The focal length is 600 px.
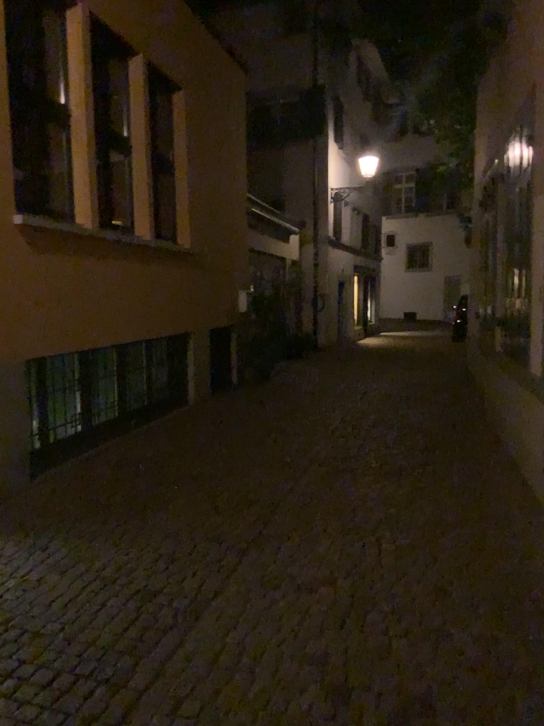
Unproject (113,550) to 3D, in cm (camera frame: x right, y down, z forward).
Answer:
(-94, 117, 361)

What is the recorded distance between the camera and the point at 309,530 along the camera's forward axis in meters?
3.91

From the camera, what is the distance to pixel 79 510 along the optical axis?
4219mm

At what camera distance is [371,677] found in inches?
95.3

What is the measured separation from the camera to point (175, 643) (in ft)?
8.83

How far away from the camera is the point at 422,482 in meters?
4.77

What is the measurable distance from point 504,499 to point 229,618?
2344mm

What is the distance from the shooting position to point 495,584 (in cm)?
310

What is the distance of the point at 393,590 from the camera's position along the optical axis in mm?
3100

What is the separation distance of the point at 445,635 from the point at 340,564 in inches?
32.5

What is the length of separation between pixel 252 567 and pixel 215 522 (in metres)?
0.72

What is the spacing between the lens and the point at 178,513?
4.22 metres

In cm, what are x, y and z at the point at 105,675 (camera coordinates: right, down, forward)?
(-68, 131, 247)

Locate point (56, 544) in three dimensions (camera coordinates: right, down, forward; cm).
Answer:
(-131, 116, 368)

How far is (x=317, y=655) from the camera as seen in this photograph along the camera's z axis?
2.58 meters
